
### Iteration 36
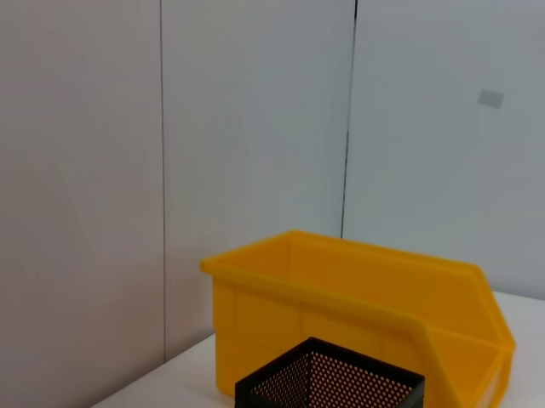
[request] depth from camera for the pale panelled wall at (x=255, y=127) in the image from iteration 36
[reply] 0.596 metres or so.

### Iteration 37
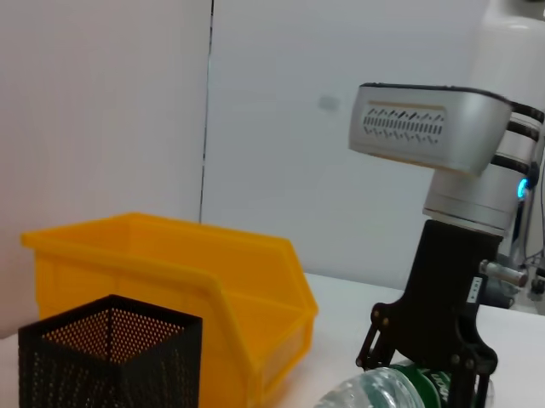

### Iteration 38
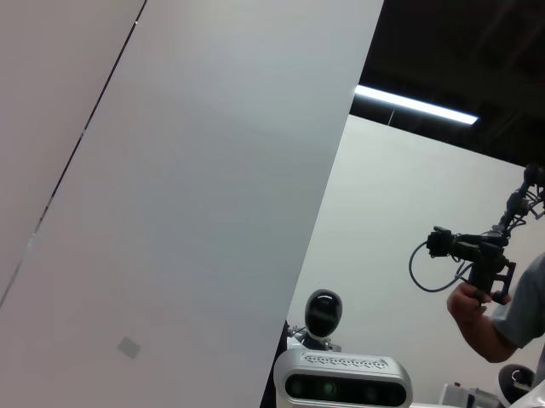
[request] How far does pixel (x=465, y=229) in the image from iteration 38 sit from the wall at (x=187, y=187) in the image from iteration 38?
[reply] Just about 3.002 metres.

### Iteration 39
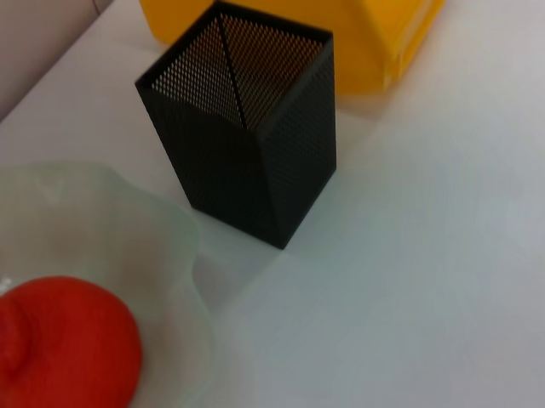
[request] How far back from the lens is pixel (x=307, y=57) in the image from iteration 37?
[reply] Somewhere near 0.777 metres.

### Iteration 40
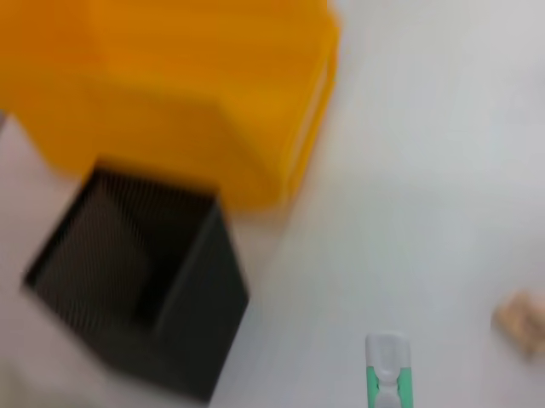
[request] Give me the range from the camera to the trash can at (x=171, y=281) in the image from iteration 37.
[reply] Looks like 0.371 metres.
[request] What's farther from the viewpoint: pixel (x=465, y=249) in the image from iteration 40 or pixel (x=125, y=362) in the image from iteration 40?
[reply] Pixel (x=465, y=249) in the image from iteration 40.
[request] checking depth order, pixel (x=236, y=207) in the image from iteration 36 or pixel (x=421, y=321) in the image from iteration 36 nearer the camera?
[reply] Pixel (x=421, y=321) in the image from iteration 36, I think.
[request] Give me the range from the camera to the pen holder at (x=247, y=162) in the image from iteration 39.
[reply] Close to 0.248 metres.
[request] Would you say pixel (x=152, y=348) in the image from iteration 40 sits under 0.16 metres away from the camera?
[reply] No.
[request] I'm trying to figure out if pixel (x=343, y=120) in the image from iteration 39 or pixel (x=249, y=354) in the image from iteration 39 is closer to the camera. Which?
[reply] Pixel (x=249, y=354) in the image from iteration 39 is closer.
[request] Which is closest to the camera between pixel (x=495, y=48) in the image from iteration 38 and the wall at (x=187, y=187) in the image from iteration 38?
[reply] The wall at (x=187, y=187) in the image from iteration 38 is in front.
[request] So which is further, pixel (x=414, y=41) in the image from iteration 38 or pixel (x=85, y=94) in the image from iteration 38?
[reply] pixel (x=414, y=41) in the image from iteration 38
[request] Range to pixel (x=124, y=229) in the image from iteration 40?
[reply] I'd estimate 0.283 metres.
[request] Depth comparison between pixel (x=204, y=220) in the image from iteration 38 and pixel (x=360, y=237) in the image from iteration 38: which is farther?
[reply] Farther: pixel (x=360, y=237) in the image from iteration 38
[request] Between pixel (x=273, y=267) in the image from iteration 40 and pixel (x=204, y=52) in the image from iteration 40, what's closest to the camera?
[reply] Going with pixel (x=273, y=267) in the image from iteration 40.
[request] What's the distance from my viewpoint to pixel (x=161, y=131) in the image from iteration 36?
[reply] That's 0.471 metres.
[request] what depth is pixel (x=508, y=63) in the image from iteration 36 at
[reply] Looks like 0.684 metres.
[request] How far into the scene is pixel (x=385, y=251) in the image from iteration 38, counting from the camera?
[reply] 3.337 metres or so.
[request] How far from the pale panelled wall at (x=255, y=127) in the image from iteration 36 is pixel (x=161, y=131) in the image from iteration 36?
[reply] roughly 0.152 metres
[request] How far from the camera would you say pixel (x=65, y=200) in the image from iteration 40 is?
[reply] Close to 0.377 metres.
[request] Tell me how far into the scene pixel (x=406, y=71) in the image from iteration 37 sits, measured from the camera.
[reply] Close to 0.738 metres.
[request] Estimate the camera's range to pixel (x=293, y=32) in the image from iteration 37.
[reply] Estimated at 0.778 metres.
